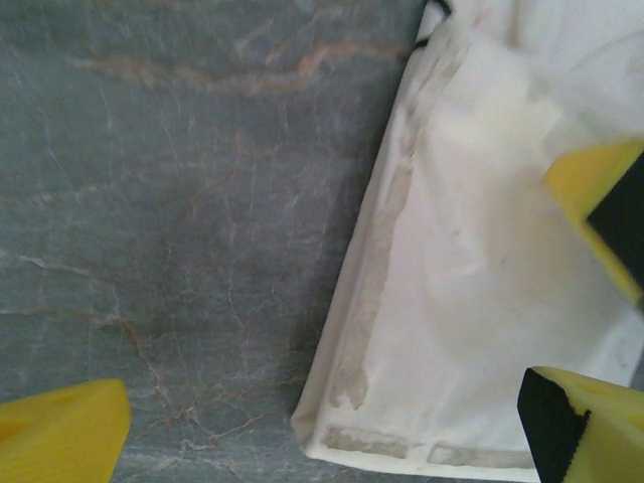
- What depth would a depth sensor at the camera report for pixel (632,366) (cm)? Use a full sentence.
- In camera coordinates, pixel (632,366) has a depth of 21.8 centimeters.
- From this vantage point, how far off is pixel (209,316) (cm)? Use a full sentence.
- Looking through the camera, pixel (209,316) is about 17.5 centimeters away.
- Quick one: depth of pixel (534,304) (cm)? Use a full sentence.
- In this image, the depth of pixel (534,304) is roughly 19.2 centimeters.
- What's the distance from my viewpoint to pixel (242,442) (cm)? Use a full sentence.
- The scene depth at pixel (242,442) is 18.3 centimeters.
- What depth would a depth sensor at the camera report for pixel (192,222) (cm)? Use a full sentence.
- Pixel (192,222) has a depth from the camera of 17.0 centimeters.
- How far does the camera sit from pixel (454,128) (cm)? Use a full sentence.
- Pixel (454,128) appears at a camera distance of 17.9 centimeters.
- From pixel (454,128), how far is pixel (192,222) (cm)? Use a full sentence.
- Pixel (192,222) lies at a distance from pixel (454,128) of about 12.4 centimeters.
